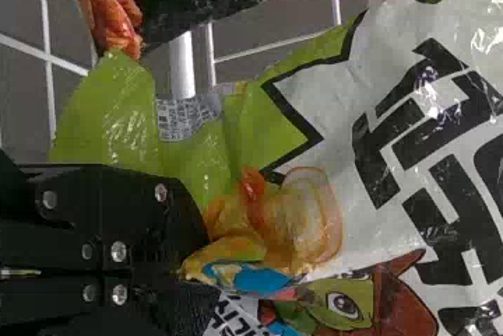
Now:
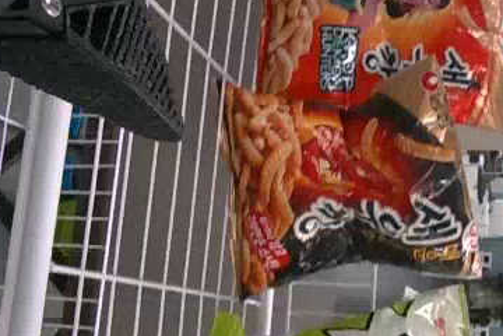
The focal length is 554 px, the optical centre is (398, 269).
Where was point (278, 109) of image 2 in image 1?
out of view
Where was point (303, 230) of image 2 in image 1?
out of view
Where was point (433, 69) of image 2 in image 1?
out of view
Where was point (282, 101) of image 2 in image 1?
out of view
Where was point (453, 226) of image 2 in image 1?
out of view
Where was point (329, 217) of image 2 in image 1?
out of view
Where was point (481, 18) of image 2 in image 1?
out of view
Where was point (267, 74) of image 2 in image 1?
out of view
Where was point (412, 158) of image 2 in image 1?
out of view
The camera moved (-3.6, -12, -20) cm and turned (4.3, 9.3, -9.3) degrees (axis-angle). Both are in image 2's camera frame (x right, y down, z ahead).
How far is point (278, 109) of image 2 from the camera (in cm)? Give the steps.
In image 1: out of view, so can't triangulate
Depth ≈ 41.6 cm
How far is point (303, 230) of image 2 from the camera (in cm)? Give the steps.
In image 1: out of view, so can't triangulate
Depth ≈ 40.6 cm
